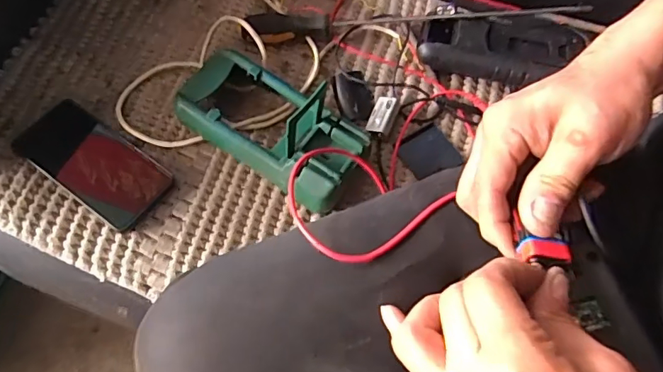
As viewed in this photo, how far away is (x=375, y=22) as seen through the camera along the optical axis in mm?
606

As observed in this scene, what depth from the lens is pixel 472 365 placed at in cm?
24.1

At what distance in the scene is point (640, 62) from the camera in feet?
0.995

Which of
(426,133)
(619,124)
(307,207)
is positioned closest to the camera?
(619,124)

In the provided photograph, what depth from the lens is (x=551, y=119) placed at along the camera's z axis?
0.973 feet

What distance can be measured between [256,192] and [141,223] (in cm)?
12.1

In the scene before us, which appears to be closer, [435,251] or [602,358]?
[602,358]

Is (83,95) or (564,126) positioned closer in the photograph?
(564,126)

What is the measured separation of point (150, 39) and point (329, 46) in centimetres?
22.3

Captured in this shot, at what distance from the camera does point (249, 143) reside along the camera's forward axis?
0.504 m

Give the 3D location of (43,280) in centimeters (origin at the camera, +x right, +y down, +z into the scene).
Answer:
(-31.3, 10.2, 53.3)

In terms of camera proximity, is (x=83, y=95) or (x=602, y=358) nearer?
(x=602, y=358)

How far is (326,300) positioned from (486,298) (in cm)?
10.6

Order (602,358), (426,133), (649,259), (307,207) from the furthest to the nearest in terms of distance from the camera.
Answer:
(426,133) > (307,207) > (649,259) > (602,358)

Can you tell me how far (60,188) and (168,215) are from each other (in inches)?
4.64

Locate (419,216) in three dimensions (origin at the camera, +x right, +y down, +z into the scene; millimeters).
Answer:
(59, 20, 347)

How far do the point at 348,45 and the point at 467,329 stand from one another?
42.6cm

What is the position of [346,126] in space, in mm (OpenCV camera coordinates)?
(14, -61, 513)

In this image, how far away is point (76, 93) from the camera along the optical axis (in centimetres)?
56.5

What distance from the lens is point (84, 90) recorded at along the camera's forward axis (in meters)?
0.568

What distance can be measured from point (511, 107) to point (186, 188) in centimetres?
34.4

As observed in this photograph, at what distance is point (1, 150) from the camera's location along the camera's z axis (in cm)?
52.6

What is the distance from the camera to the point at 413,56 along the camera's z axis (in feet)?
2.026
